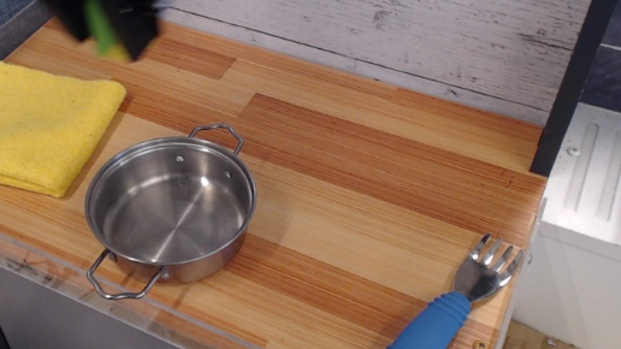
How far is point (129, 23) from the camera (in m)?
0.388
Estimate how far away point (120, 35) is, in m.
0.402
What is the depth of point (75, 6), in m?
0.427
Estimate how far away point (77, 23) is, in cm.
43.4
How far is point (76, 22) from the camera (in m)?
0.433
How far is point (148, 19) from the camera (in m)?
0.416
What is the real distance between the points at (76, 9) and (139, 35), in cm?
4.6
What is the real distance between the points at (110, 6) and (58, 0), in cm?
4.9
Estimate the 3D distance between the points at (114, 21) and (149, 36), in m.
0.035
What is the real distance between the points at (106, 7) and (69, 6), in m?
0.049
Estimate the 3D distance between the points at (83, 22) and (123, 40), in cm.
4.7
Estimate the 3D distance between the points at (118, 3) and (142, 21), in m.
0.037
